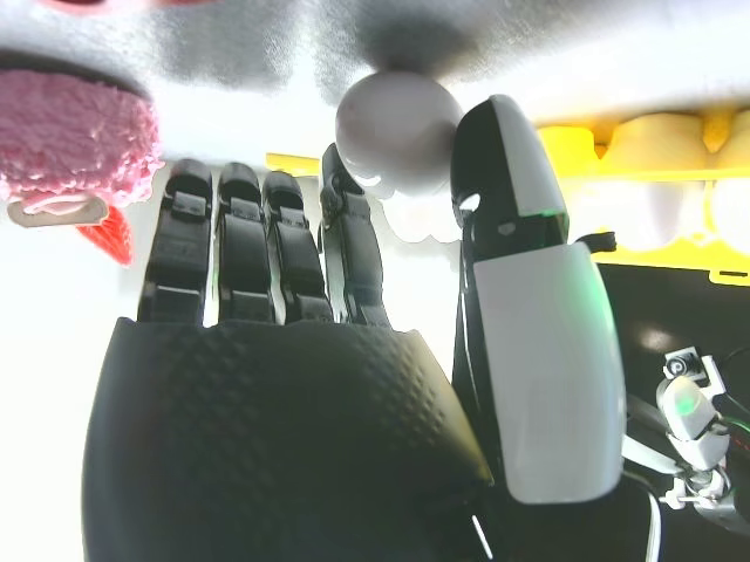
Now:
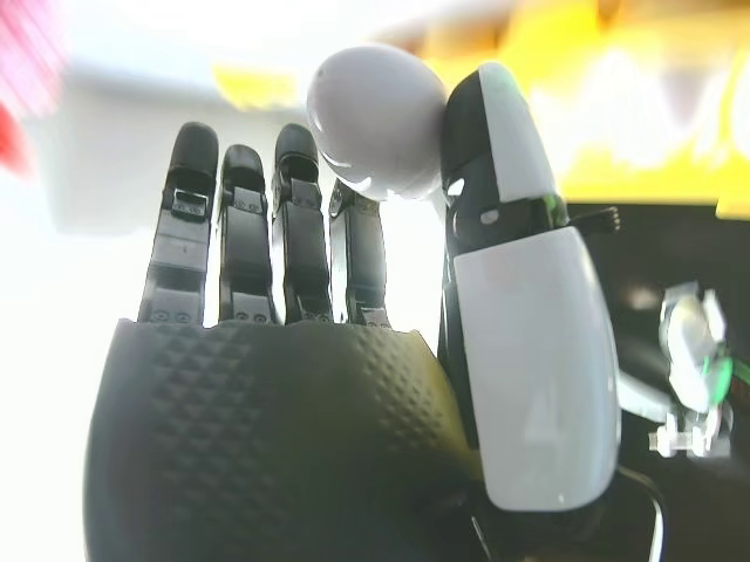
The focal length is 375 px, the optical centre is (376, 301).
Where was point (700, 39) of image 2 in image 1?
[675, 180]
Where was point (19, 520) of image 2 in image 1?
[60, 546]
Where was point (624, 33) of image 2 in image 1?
[617, 168]
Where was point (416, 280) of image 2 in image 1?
[432, 324]
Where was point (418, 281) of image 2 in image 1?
[434, 325]
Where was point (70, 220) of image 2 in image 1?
[126, 270]
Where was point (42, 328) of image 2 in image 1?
[95, 367]
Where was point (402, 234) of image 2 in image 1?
[419, 281]
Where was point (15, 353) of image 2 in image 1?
[70, 389]
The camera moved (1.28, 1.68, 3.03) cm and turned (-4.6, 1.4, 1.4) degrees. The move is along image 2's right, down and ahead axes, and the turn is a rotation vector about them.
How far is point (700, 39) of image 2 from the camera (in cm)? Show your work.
Match in image 1: (675, 180)
Lens distortion: too large to triangulate
Estimated depth ≈ 9.5 cm
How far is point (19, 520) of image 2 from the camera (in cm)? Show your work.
Match in image 1: (60, 546)
Lens distortion: too large to triangulate
Estimated depth ≈ 27.0 cm
